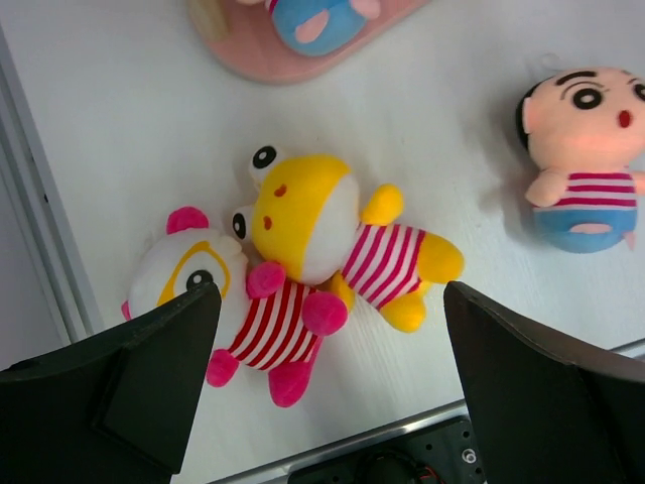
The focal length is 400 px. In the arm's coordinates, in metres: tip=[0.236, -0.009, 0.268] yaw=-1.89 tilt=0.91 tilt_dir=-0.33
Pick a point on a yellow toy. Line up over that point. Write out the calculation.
Yellow toy: at (305, 224)
Going straight down, the gripper lands at: (331, 272)
Offset right in the image ≈ -0.020 m
Offset up in the image ≈ 0.040 m
Image right, in the arm's axes = (cos(yaw), sin(yaw)) = (cos(-1.89), sin(-1.89)) = (-0.314, -0.949)
Image up, in the arm's axes = (-sin(yaw), cos(yaw)) = (0.949, -0.314)
Move = offset right * image right + offset up * image up = -0.020 * (-0.314, -0.949) + 0.040 * (0.949, -0.314) = (0.044, 0.006) m
Target = tip + move = (0.236, -0.009) + (0.044, 0.006) = (0.280, -0.003) m
Distance to move = sqrt(0.044^2 + 0.006^2) = 0.044 m
Lined up before moving (within 0.02 m)? 0.044 >= 0.02, so no
